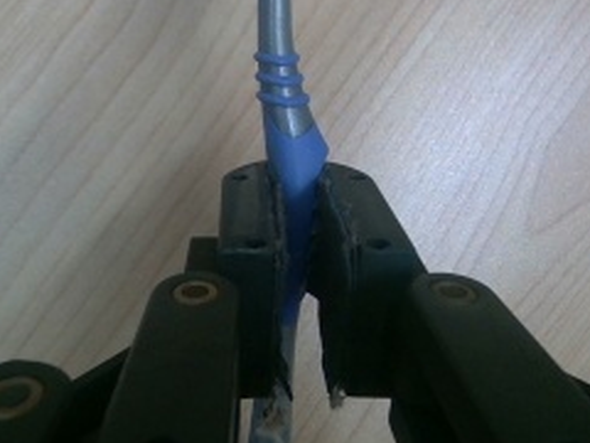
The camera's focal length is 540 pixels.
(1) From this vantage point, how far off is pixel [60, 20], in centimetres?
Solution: roughly 12.7 centimetres
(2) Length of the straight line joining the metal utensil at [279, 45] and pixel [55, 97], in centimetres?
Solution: roughly 6.7 centimetres
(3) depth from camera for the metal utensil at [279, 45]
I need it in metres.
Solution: roughly 0.094 metres
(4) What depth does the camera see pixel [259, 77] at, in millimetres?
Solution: roughly 96 millimetres
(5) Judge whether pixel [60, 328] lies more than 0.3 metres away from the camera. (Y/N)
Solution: N
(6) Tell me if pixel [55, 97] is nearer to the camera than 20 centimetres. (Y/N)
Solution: Y
